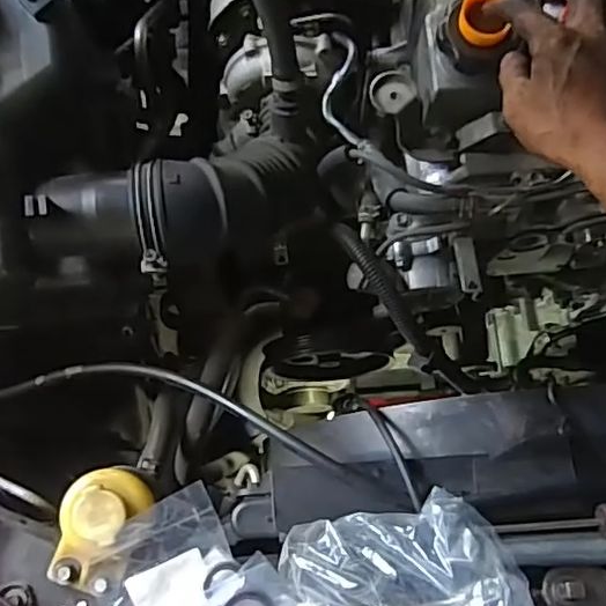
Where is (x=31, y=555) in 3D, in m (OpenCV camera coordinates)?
(-0.219, 0.204, 0.524)

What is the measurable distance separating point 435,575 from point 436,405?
0.526 feet

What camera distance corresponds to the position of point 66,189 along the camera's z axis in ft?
1.79

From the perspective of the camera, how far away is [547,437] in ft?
1.74

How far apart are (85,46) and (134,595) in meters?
0.44

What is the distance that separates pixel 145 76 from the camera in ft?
2.47

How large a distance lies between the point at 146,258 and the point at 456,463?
0.985 ft

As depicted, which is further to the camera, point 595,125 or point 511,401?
point 511,401

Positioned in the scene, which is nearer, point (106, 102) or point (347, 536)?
point (347, 536)

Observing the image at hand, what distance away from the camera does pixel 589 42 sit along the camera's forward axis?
1.458 feet

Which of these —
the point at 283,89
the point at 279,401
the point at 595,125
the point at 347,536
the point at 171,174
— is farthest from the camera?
the point at 279,401

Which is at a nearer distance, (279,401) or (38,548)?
(38,548)

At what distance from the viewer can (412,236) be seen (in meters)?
0.61

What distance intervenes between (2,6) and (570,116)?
0.42m

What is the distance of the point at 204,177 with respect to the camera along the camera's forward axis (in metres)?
0.55

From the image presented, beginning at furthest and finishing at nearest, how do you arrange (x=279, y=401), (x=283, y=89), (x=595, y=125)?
1. (x=279, y=401)
2. (x=283, y=89)
3. (x=595, y=125)

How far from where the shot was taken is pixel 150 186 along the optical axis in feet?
1.77

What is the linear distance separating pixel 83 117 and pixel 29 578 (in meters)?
0.37

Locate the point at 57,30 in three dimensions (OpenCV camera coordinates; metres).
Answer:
(-0.186, -0.204, 0.536)

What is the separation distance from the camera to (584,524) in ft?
1.67

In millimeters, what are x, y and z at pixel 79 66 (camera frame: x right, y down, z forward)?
(-175, -184, 552)

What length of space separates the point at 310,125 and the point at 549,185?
22.8cm

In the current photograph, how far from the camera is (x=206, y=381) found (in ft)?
2.11
